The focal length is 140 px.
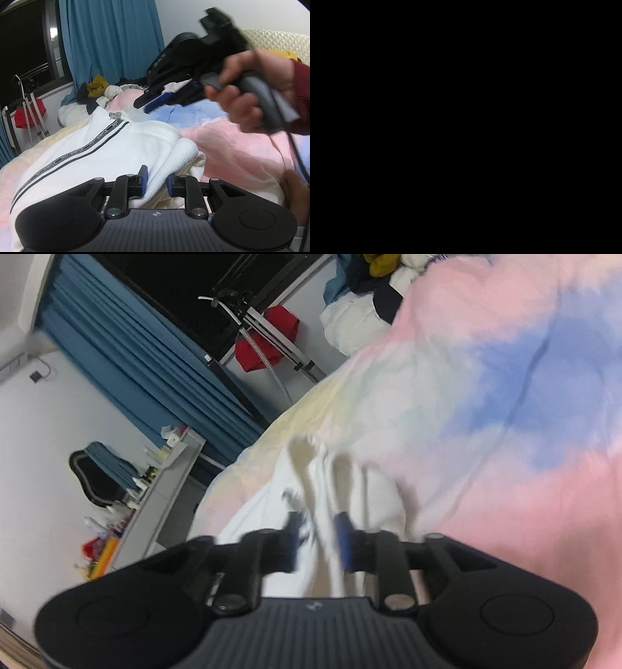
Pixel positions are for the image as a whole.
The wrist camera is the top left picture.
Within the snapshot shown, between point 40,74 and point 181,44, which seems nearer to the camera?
point 181,44

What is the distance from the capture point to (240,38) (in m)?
0.117

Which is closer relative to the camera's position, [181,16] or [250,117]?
[250,117]

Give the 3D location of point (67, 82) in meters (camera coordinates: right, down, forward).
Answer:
(-0.979, -0.551, 1.291)

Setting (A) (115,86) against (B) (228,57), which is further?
(A) (115,86)

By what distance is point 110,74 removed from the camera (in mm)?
1532

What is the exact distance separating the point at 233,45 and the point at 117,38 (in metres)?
1.764

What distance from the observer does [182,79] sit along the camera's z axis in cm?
17.5

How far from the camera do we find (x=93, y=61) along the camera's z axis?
1361 millimetres

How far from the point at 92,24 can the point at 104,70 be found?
0.606 meters

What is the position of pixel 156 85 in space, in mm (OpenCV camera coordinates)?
(0, -63, 186)

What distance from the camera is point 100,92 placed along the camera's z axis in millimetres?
1098

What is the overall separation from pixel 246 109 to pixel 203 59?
0.248 feet

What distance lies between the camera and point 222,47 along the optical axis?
13.0 centimetres

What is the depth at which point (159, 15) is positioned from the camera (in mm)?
1646

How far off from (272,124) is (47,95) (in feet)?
5.543

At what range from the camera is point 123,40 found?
4.863 feet
